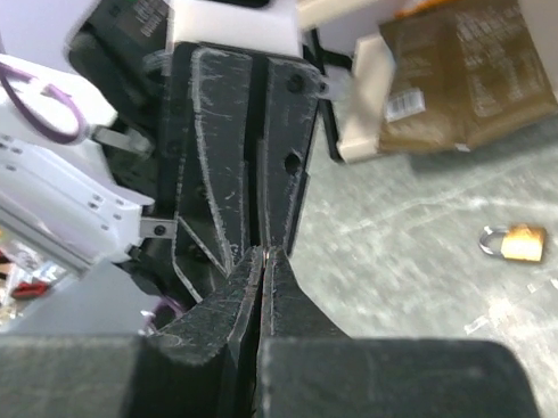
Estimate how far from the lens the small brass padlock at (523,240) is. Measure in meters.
~0.417 m.
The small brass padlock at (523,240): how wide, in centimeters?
~3.3 cm.
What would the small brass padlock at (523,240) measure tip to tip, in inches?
~2.3 in.
